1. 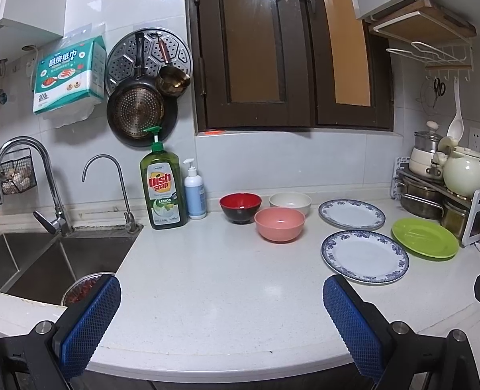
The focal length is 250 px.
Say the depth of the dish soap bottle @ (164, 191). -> 644 mm
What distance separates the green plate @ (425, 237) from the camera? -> 536 mm
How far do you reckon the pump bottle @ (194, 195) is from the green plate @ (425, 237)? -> 688 mm
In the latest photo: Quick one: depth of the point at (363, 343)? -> 68 mm
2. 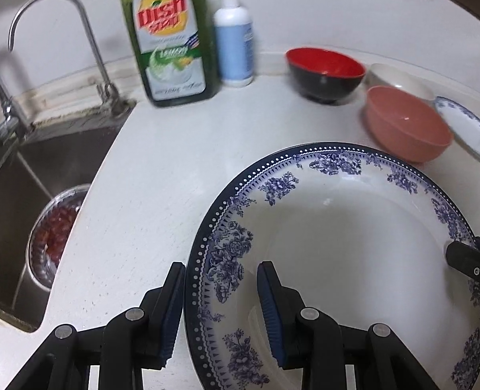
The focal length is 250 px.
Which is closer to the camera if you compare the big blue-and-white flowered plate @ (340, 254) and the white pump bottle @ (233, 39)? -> the big blue-and-white flowered plate
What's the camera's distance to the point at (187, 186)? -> 239 mm
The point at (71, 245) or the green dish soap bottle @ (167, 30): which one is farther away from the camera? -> the green dish soap bottle @ (167, 30)
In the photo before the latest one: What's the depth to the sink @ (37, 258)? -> 541 mm
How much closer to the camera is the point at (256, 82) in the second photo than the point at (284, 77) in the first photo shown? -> 280 mm
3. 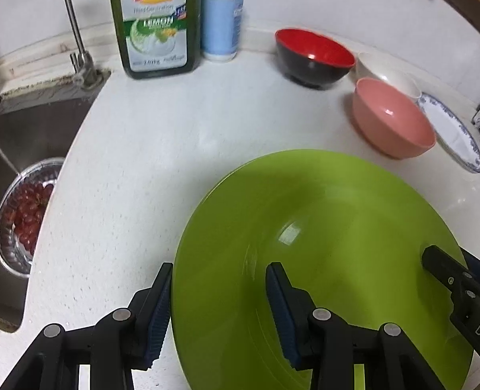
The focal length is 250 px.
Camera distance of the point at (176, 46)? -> 262 mm
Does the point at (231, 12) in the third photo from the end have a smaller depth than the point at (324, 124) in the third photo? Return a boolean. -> false
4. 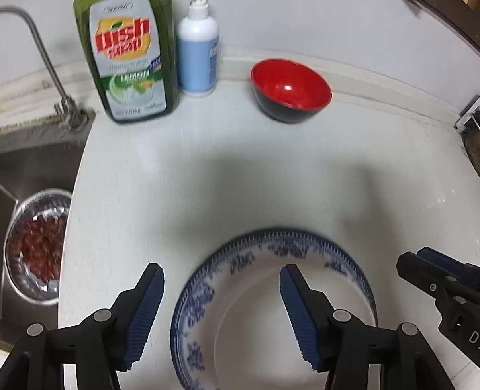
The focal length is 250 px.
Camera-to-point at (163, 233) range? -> 259 mm
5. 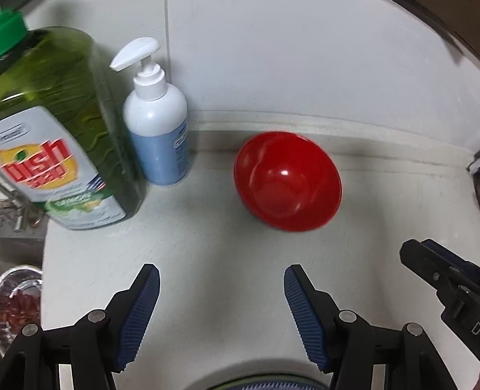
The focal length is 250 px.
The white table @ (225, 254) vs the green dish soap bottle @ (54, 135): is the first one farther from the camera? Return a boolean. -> true
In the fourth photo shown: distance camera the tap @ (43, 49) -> 195 mm
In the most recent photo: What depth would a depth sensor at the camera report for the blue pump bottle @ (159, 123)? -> 190 mm
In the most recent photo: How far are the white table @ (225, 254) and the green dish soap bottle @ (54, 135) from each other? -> 209 mm
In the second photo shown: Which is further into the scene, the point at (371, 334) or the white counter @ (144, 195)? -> the white counter @ (144, 195)
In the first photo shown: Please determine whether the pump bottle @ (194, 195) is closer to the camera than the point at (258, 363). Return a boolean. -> false
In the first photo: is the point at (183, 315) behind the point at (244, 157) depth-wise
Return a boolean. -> false
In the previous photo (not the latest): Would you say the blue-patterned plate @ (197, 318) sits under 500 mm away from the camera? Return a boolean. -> true
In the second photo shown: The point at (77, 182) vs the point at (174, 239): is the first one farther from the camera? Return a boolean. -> true
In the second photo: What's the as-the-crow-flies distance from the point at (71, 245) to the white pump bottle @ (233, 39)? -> 332 mm
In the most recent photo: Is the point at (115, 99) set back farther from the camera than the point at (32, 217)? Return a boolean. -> false
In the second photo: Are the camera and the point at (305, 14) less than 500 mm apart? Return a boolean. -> true
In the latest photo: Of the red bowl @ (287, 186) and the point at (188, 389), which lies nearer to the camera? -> the point at (188, 389)
